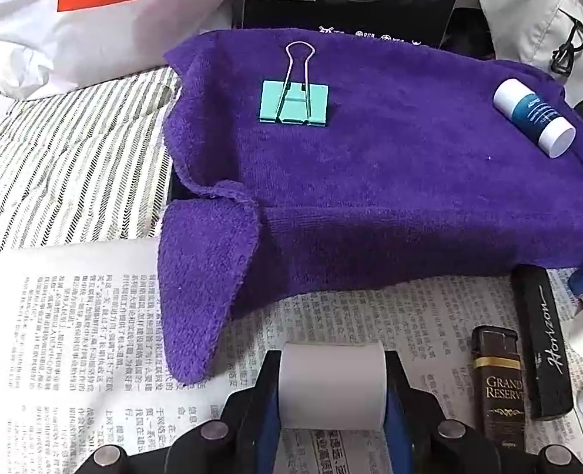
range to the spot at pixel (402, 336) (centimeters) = 14
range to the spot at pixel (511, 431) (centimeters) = 10
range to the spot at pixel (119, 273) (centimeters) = 14
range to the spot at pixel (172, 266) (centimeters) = 11
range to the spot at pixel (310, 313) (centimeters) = 14
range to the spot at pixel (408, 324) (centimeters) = 14
